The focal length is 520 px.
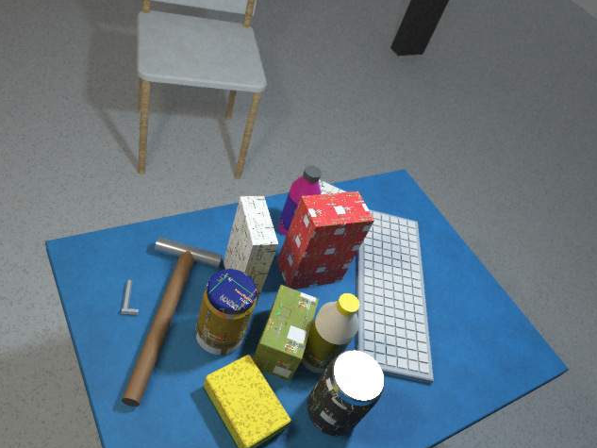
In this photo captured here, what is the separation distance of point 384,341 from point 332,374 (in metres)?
0.205

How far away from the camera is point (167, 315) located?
78.9 cm

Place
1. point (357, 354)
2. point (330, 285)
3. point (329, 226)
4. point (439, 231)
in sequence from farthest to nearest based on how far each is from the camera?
point (439, 231)
point (330, 285)
point (329, 226)
point (357, 354)

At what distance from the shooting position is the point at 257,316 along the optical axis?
0.856m

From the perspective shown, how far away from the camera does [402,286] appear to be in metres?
0.962

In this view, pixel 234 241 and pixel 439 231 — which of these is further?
pixel 439 231

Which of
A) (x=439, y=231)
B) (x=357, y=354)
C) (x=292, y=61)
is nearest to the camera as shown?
(x=357, y=354)

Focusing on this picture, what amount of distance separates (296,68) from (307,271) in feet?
7.063

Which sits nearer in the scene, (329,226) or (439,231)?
(329,226)

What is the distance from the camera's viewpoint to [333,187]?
1.070 metres

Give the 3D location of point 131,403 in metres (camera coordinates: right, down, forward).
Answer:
(-0.225, 0.242, 0.704)

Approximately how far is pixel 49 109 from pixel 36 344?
1.064m

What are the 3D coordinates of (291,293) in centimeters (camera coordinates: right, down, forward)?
(-1.0, 10.9, 81.2)

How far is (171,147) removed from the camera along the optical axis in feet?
7.111

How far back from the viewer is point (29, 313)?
154.8 cm

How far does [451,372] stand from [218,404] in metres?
0.404

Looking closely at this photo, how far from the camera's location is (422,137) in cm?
269.8

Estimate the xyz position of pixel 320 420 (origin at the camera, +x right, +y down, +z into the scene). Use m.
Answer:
(0.031, 0.277, 0.737)

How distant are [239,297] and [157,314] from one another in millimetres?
154

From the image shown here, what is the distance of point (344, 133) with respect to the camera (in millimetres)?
2546

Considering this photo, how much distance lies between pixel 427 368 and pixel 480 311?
7.94 inches

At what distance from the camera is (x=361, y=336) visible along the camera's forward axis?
867 millimetres
